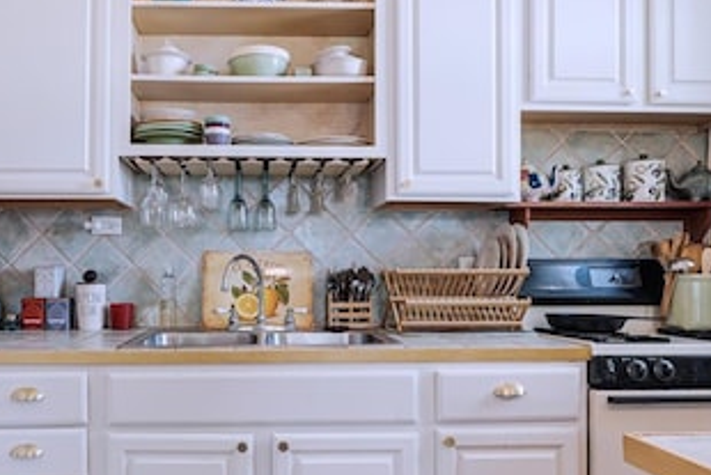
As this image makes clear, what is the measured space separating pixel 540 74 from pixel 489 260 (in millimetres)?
657

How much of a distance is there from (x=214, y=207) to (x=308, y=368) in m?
0.83

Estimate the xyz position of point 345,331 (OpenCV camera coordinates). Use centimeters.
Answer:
(-4, 32, 251)

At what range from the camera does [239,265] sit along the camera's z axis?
2606 millimetres

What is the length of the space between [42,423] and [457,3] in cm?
175

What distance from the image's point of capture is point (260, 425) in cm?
196

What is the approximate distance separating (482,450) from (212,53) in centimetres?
164

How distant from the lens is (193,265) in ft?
8.57

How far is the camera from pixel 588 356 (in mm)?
2037

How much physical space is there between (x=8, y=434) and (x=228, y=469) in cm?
59

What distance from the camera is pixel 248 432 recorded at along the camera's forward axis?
6.43ft

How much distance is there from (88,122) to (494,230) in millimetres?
1438

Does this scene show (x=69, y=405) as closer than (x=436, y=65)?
Yes

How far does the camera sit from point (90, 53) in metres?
2.27

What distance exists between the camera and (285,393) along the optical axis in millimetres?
1967

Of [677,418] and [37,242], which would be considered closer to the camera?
[677,418]

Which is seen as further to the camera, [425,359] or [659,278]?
[659,278]

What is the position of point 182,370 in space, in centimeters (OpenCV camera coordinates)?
(-46, 35, 195)

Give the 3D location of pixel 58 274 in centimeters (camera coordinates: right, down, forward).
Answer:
(-104, 13, 253)

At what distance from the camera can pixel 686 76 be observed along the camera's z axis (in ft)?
8.00

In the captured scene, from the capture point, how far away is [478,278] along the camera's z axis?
2453mm
